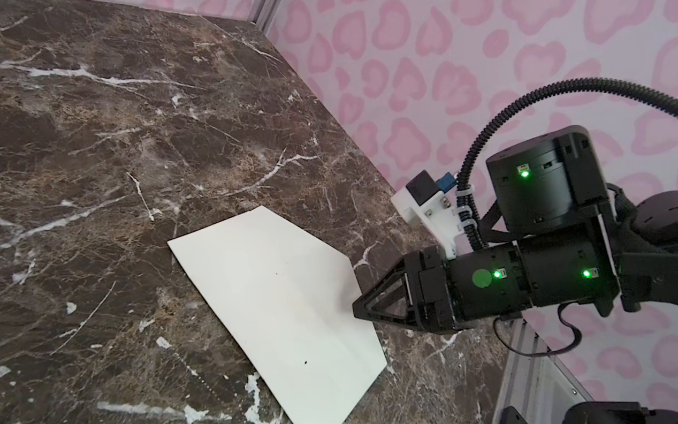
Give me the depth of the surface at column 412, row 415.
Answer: Looks like 0.371 m.
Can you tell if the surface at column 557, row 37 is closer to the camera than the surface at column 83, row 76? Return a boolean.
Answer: False
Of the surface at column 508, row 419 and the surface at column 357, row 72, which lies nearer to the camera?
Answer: the surface at column 508, row 419
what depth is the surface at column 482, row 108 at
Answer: Roughly 0.617 m.
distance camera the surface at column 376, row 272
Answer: Close to 0.480 m.
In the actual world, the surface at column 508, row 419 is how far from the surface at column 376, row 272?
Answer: The distance is about 0.239 m.
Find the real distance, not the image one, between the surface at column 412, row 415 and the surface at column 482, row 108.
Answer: roughly 0.459 m
